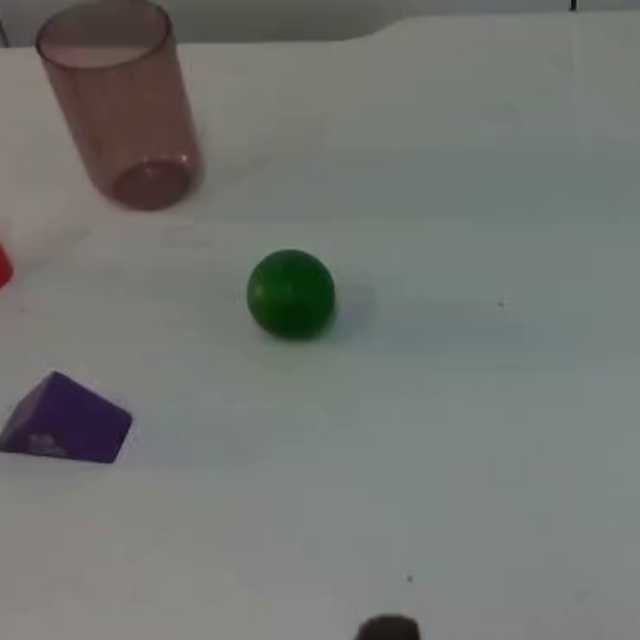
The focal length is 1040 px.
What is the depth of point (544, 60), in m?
0.70
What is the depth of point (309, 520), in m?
0.46
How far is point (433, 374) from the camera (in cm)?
51.6
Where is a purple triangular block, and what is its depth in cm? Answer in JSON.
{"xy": [62, 421], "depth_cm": 47.2}
